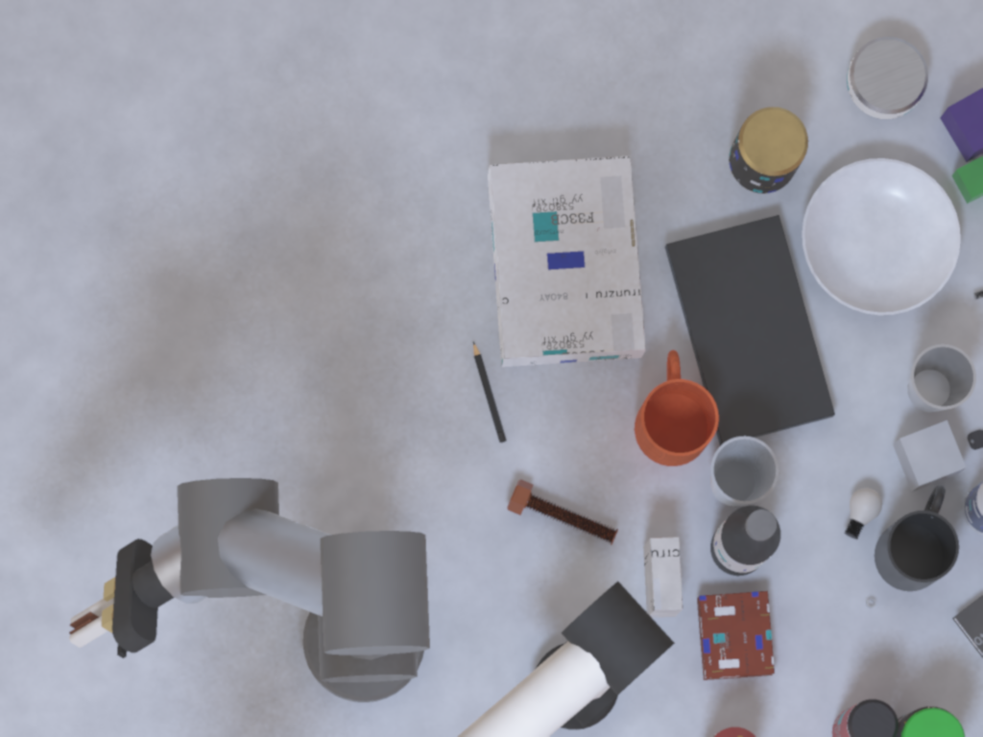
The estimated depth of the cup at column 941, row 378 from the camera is 4.5 m.
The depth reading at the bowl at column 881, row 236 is 4.6 m.
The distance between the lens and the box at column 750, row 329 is 4.5 m.
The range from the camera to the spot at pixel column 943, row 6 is 4.6 m.
